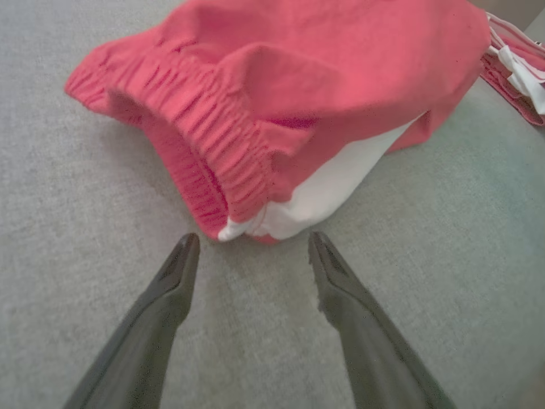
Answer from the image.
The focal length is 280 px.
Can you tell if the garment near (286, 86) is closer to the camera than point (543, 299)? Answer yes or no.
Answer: yes
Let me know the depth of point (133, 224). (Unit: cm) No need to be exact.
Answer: I'd estimate 12 cm.
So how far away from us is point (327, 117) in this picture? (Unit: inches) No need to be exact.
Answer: Roughly 4 in from the viewpoint.
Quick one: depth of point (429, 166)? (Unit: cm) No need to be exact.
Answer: That's 21 cm.
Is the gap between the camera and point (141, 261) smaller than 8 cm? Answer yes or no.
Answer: no
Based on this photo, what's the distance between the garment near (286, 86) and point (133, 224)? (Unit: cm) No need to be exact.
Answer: I'd say 9 cm.
